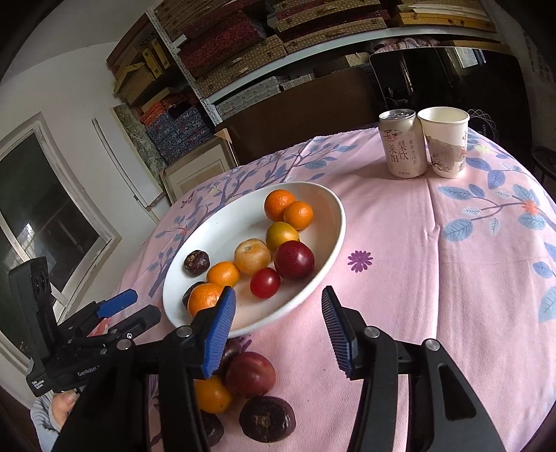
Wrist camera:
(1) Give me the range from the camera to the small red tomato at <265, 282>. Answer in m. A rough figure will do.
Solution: 0.20 m
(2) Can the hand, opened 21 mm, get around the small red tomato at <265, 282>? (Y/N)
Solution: N
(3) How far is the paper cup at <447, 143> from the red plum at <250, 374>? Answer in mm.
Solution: 311 mm
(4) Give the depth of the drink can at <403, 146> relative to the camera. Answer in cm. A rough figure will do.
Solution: 23 cm
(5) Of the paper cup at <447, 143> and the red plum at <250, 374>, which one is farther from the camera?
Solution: the paper cup
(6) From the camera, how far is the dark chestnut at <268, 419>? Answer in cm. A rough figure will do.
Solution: 11 cm
